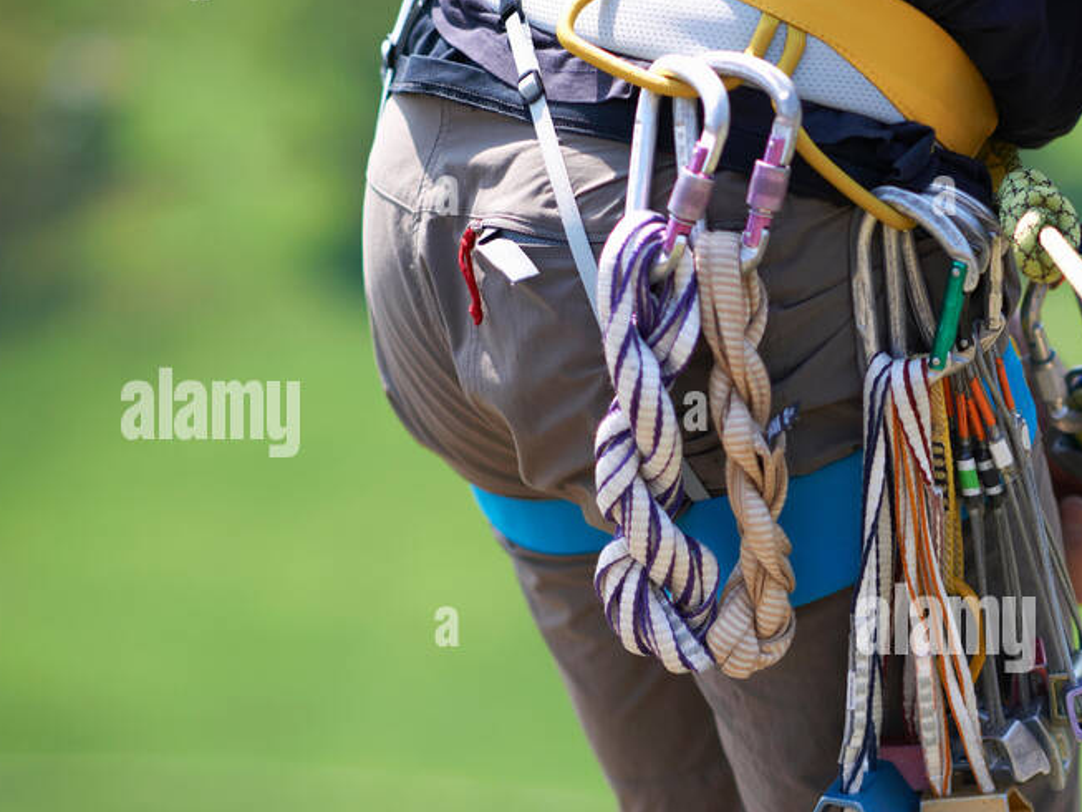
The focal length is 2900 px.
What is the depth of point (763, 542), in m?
1.441
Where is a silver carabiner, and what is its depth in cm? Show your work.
Pixel: (774, 151)
Endpoints: (758, 267), (761, 57)
Span in pixels = sqrt((761 - 758)**2 + (267 - 57)**2) = 210 px
Real span ~ 10.1 cm
Depth = focal length * real span / span in pixels = 2900 * 10.1 / 210 = 139.5 cm
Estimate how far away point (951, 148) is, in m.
1.464
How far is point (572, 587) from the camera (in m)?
1.635
